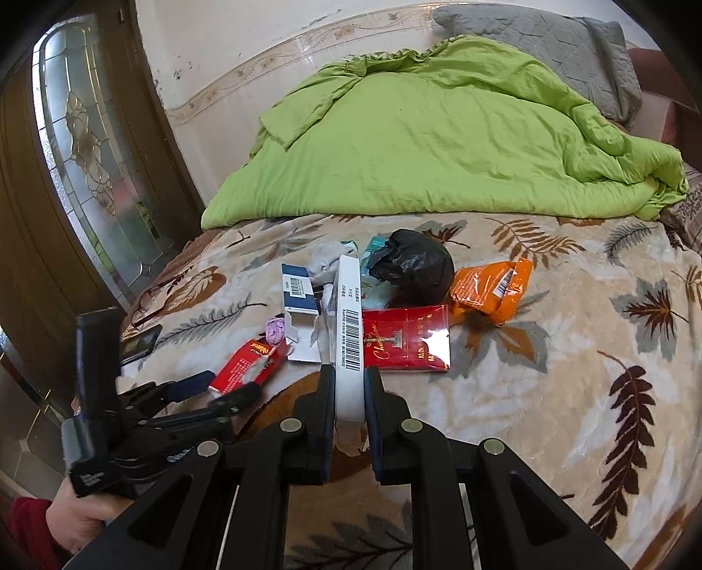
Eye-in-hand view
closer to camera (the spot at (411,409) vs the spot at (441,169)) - the spot at (411,409)
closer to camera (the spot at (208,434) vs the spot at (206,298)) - the spot at (208,434)
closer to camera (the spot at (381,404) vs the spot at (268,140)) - the spot at (381,404)
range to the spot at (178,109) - 780 mm
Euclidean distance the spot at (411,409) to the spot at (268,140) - 711 mm
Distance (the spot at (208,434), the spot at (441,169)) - 531 mm
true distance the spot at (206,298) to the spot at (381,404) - 407 mm
